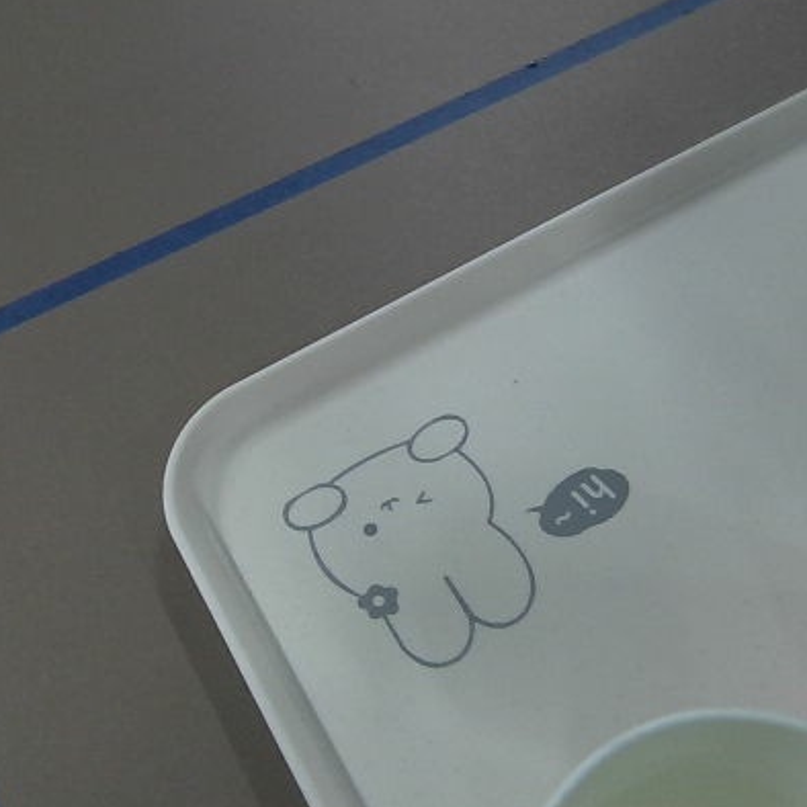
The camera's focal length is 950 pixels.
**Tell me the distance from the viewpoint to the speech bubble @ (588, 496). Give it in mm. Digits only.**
267

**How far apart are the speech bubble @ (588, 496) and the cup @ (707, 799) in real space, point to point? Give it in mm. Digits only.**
90

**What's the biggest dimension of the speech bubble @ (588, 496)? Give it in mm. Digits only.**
28

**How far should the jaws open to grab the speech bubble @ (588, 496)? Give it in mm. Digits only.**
15

